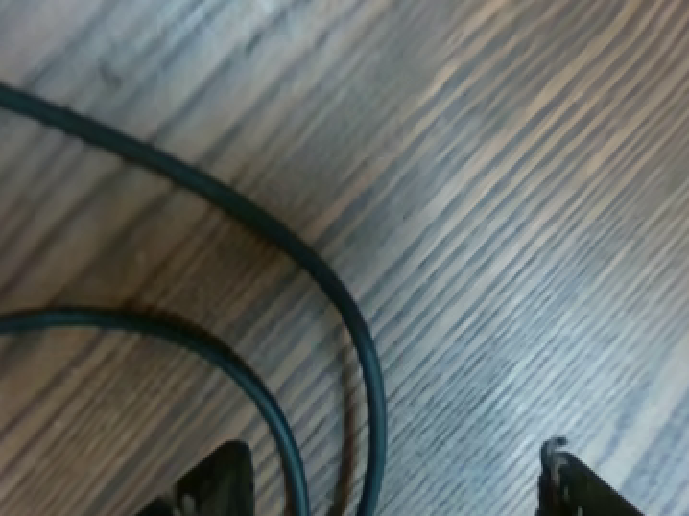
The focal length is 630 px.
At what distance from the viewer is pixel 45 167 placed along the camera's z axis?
0.128 meters

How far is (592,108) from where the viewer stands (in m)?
0.140

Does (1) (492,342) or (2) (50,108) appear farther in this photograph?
(1) (492,342)

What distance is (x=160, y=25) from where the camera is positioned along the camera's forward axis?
125mm

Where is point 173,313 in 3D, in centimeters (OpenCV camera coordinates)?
(-3.6, 1.2, 13.6)

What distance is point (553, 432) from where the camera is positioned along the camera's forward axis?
155 millimetres

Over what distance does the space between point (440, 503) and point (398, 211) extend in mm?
75

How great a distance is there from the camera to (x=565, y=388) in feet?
0.502

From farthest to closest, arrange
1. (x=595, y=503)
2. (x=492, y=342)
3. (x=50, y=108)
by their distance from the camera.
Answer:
1. (x=492, y=342)
2. (x=50, y=108)
3. (x=595, y=503)

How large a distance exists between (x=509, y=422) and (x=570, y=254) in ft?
0.147

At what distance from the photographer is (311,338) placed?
0.142 metres

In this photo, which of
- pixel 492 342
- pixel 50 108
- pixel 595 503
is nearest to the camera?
pixel 595 503

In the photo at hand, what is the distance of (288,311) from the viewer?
14.0 centimetres

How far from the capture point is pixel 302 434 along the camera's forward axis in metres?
0.146

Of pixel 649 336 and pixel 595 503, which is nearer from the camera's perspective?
pixel 595 503

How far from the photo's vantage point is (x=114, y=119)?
128 mm

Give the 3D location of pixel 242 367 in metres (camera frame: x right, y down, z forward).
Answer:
(-0.022, 0.024, 0.140)

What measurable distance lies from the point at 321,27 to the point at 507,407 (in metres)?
0.099

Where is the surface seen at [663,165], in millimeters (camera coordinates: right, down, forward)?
(78, -22, 145)

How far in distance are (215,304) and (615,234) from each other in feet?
0.312

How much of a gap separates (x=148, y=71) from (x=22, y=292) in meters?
0.051

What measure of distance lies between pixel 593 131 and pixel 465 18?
0.131ft
